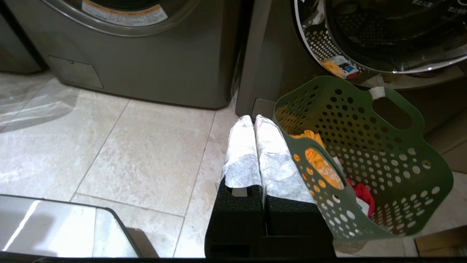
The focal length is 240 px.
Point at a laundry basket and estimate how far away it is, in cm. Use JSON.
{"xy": [389, 161], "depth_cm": 63.6}
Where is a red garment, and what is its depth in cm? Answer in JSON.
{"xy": [362, 191], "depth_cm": 69.6}
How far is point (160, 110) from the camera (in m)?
0.908
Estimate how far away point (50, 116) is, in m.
0.837
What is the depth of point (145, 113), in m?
0.891
